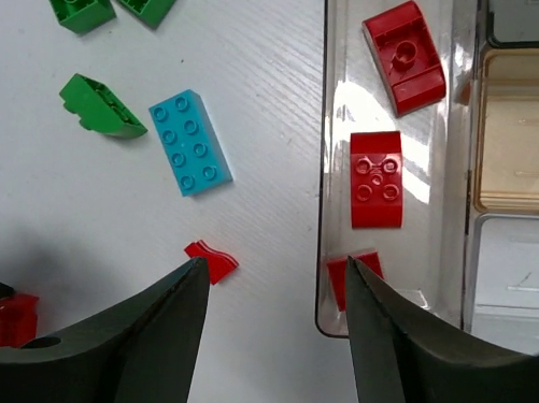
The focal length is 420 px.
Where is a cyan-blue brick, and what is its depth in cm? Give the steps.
Pixel: (180, 117)
Edge pixels: (172, 97), (207, 188)
Size in the image = √((207 - 172)² + (188 - 97)²) = 97 px
Physical size ≈ 6.3 cm
Distance = focal length × physical size / size in the image = 420 × 6.3 / 97 = 27.3 cm
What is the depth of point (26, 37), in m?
0.307
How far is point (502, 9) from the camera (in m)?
0.259
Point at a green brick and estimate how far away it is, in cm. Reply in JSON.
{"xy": [80, 0], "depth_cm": 27.9}
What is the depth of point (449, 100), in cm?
26.7
